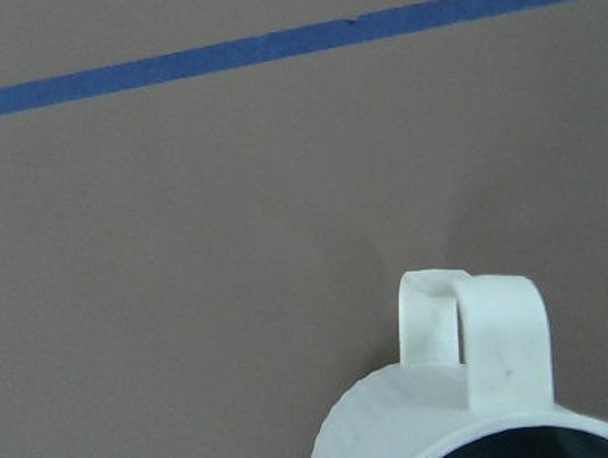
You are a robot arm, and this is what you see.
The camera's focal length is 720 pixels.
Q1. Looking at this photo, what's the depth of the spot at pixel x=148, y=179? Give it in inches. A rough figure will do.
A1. Roughly 10 inches.

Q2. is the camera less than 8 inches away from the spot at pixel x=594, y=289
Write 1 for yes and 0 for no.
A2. 0

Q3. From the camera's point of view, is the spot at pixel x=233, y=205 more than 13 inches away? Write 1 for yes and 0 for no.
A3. 0

